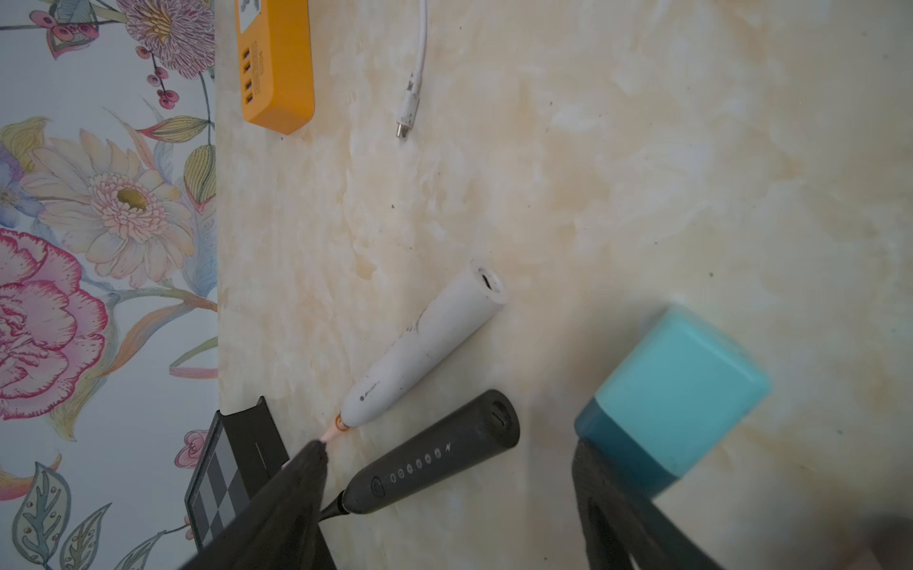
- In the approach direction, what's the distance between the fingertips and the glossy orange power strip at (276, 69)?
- It's 0.193 metres.
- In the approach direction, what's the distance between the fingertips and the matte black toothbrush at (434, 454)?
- It's 0.038 metres.
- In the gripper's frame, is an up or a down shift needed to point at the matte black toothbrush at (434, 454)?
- In the end effector's frame, pointing straight at the matte black toothbrush at (434, 454) requires the gripper to move down.
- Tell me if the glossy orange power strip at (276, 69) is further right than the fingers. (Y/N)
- N.
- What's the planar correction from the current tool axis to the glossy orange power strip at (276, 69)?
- You'd move 0.120 metres to the left and 0.108 metres up.
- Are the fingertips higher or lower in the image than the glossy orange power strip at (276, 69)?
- In the image, the fingertips appear lower than the glossy orange power strip at (276, 69).
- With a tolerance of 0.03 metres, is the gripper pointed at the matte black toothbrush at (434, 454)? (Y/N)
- N.
